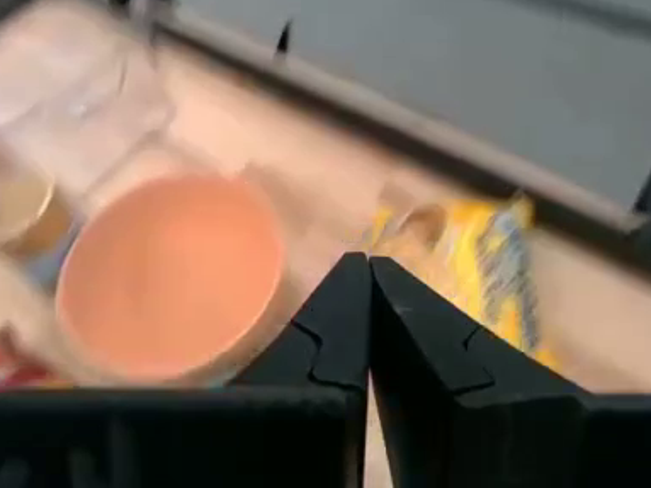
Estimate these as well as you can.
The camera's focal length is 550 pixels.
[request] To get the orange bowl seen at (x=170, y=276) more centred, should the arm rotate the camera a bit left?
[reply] Yes.
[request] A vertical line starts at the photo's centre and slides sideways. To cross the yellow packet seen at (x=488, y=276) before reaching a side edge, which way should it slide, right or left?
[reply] Right.
